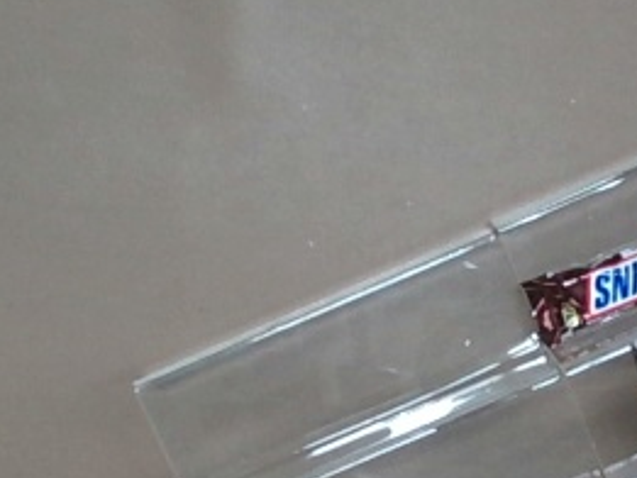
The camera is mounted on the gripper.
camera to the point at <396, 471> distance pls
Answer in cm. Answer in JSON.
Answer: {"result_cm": 57.6}
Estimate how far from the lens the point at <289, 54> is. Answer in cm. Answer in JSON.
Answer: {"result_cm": 58.5}
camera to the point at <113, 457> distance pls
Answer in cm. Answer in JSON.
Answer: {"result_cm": 59.3}
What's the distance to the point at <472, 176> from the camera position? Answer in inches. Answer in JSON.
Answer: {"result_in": 22.5}
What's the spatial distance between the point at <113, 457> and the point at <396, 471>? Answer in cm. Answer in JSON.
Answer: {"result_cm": 16.9}
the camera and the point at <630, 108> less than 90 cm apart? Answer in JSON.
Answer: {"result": true}
